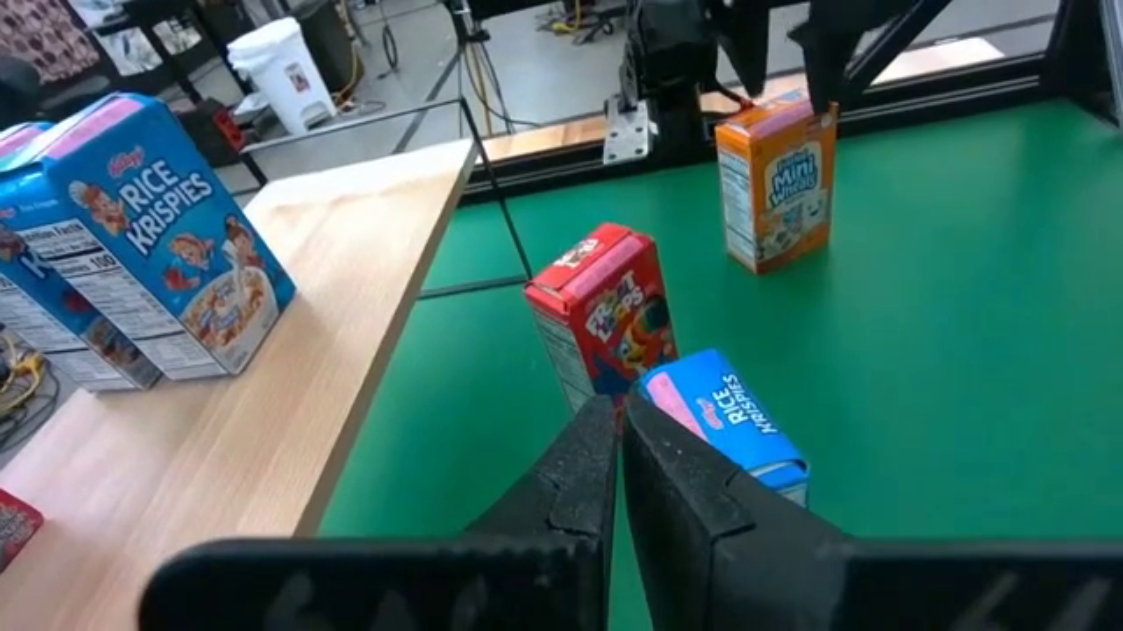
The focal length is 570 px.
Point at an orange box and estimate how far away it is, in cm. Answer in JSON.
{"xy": [778, 137], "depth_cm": 39.4}
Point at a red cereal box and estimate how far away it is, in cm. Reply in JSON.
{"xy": [593, 295], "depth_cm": 31.5}
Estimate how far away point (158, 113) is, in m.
0.268
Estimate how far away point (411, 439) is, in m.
0.437
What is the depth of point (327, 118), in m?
3.563
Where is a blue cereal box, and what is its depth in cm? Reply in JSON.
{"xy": [118, 207], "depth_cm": 24.3}
